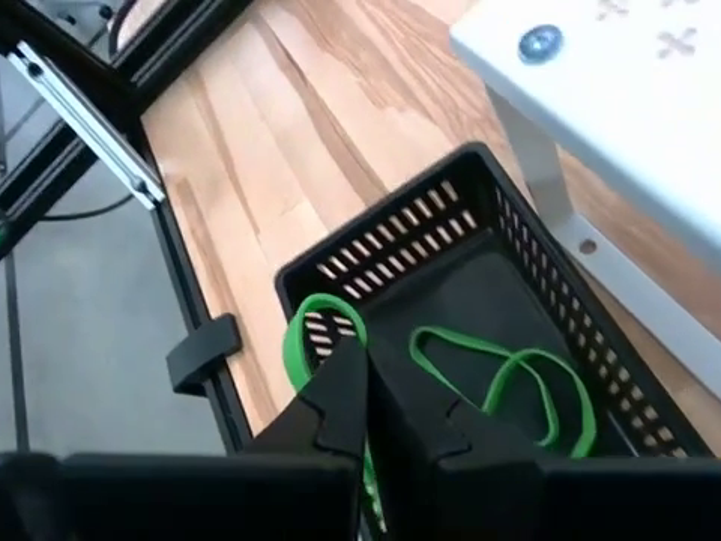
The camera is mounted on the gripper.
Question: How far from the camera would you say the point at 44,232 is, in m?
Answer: That's 2.096 m.

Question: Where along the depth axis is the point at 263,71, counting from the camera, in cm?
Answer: 37.5 cm from the camera.

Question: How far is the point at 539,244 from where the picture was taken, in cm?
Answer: Maybe 18.9 cm.

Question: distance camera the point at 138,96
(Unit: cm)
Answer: About 42.7 cm from the camera.

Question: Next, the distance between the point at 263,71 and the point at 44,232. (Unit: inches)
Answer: Around 86.4 in.

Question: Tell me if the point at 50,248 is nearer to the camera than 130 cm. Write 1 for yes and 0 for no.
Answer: 0

